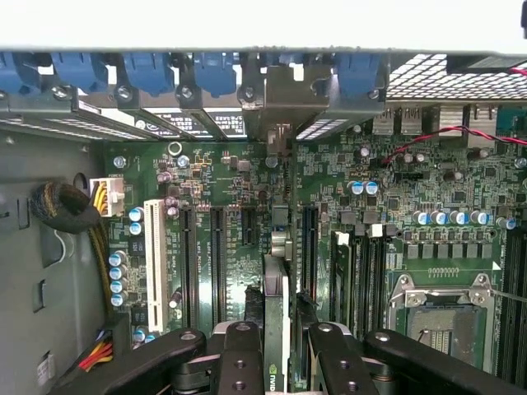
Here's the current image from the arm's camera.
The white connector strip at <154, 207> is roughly 1.3 cm across.
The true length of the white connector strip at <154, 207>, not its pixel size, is 8.6 cm.
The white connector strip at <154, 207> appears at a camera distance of 20.3 cm.
